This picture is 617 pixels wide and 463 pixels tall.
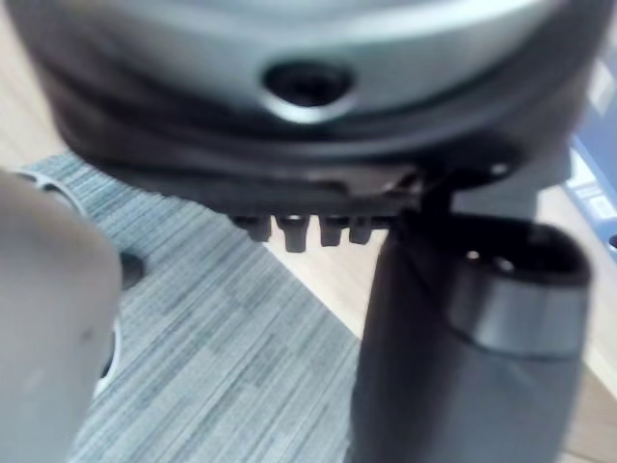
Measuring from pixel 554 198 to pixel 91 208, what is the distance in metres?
0.649

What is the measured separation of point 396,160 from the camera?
4.9cm

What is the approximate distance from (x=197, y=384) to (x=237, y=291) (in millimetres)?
173

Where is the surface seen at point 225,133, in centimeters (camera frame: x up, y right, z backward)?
(1.9, -1.6, -4.6)

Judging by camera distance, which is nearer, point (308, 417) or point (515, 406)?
point (515, 406)

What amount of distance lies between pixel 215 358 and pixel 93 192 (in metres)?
0.359

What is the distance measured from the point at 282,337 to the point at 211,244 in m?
0.233

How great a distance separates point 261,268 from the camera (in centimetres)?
58.7

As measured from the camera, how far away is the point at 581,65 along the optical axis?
0.208 feet

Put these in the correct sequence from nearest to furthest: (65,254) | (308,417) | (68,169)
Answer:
(65,254)
(68,169)
(308,417)

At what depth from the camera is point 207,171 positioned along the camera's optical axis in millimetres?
51

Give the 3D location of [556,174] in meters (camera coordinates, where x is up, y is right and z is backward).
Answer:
(0.019, 0.060, -0.073)

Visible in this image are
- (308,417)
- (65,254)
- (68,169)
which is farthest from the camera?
(308,417)

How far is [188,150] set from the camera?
0.048 m

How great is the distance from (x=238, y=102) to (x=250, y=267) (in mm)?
553

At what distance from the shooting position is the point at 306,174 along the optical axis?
5.1 centimetres

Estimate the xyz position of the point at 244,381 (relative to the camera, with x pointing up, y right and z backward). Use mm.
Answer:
(-249, -146, -541)

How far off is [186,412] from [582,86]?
2.013ft

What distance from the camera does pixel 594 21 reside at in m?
0.060

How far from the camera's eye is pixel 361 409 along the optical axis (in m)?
0.062

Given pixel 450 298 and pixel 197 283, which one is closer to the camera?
pixel 450 298

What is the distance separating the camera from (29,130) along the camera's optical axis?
38.5 cm

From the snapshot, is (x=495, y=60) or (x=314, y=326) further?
(x=314, y=326)
